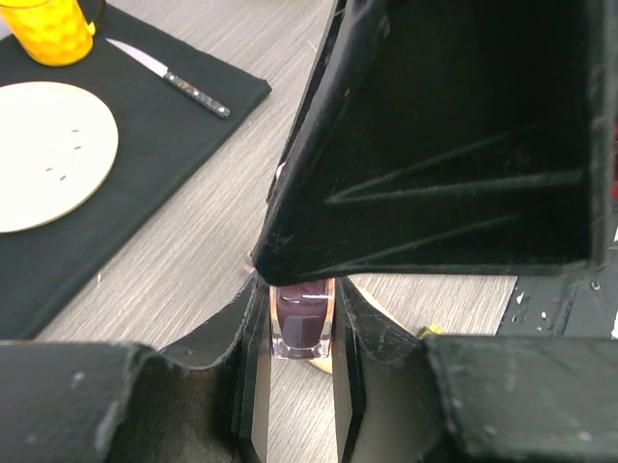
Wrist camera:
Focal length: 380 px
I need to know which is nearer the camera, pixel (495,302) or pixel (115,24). pixel (495,302)
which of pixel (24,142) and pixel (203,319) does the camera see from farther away pixel (24,142)
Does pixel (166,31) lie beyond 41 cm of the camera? yep
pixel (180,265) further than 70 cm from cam nope
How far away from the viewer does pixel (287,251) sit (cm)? around 9.5 cm
